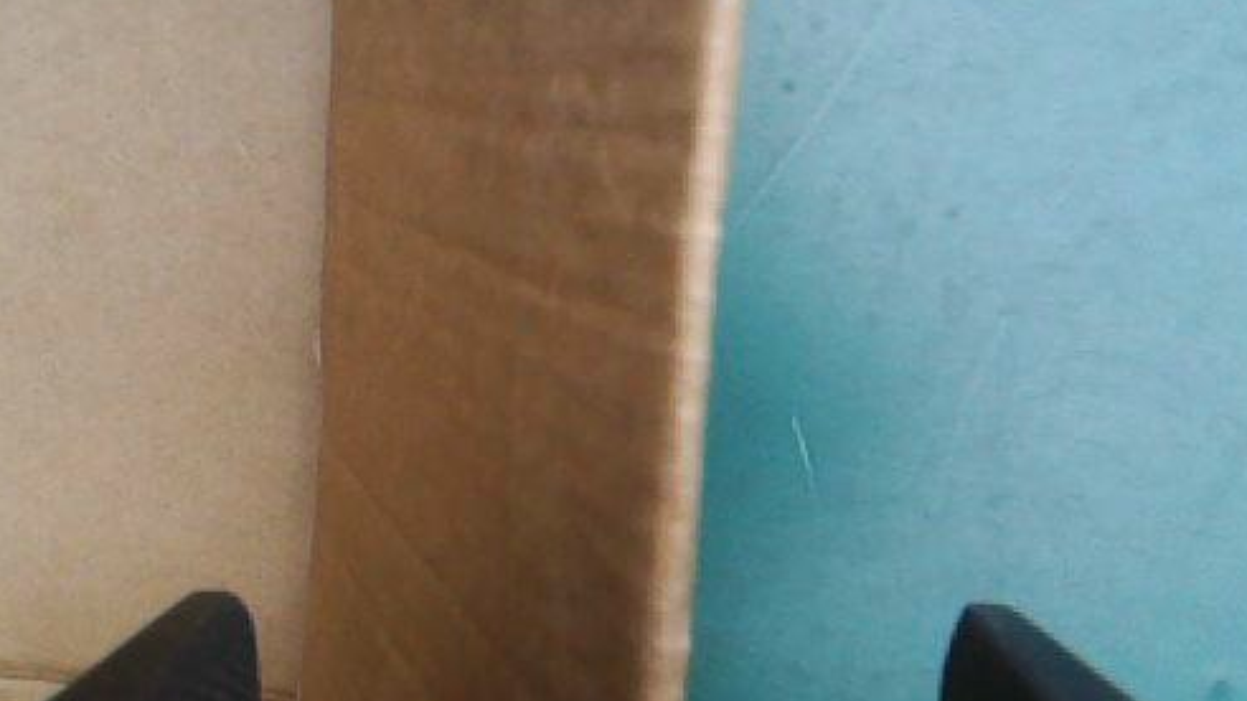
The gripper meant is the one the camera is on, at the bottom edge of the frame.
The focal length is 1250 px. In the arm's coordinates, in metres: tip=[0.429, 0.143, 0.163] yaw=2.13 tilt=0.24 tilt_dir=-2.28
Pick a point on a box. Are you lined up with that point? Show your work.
Box: pixel (59, 21)
Going straight down, the gripper lands at: (626, 494)
Offset right in the image ≈ -0.087 m
Offset up in the image ≈ 0.071 m
Image right, in the arm's axes = (cos(yaw), sin(yaw)) = (cos(2.13), sin(2.13)) = (-0.531, 0.848)
Image up, in the arm's axes = (-sin(yaw), cos(yaw)) = (-0.848, -0.531)
Move = offset right × image right + offset up × image up = -0.087 × (-0.531, 0.848) + 0.071 × (-0.848, -0.531) = (-0.014, -0.111) m
Target = tip + move = (0.429, 0.143) + (-0.014, -0.111) = (0.415, 0.032) m
Distance to move = √((-0.014)² + (-0.111)²) = 0.112 m
Lined up (within 0.02 m)? 0.112 ≥ 0.02, so no
